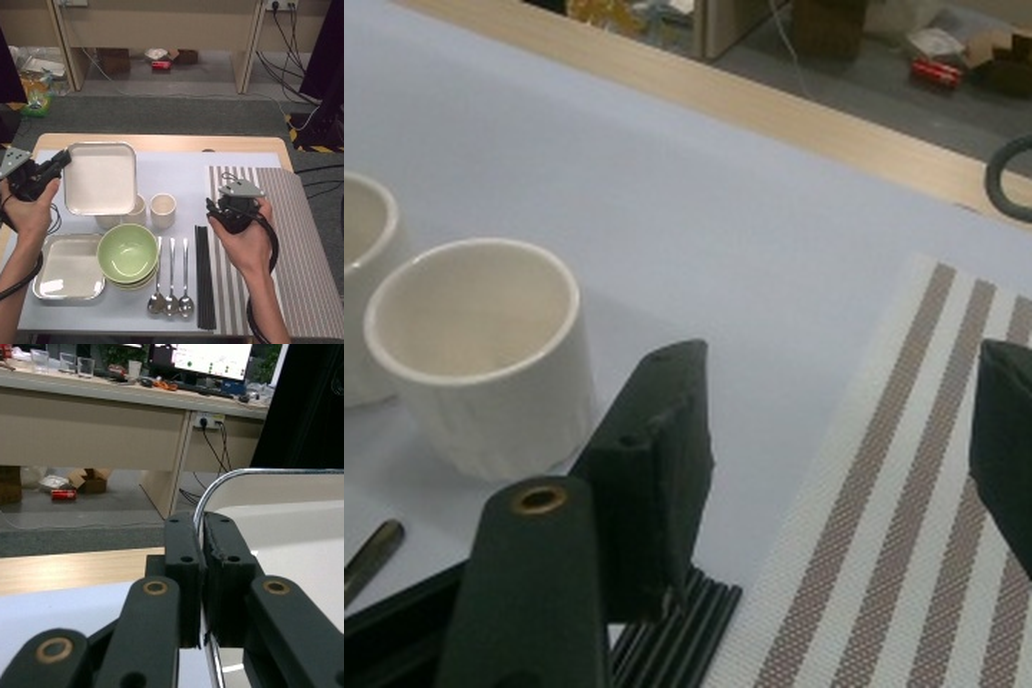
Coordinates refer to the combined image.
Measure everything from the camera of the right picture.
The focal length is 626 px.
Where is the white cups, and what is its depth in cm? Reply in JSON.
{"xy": [477, 350], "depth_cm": 24.0}
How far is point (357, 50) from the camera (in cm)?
39.9
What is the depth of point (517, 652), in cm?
4.9
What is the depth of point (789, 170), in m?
0.373
